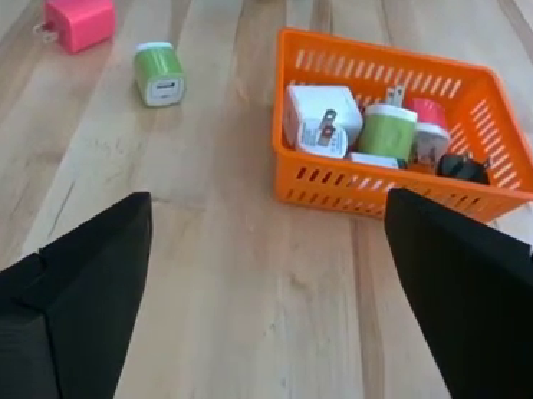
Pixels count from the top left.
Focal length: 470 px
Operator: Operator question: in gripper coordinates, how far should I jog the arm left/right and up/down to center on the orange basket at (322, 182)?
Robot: right: 3.8 cm; down: 6.1 cm
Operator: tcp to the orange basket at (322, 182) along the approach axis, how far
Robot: 14.2 cm
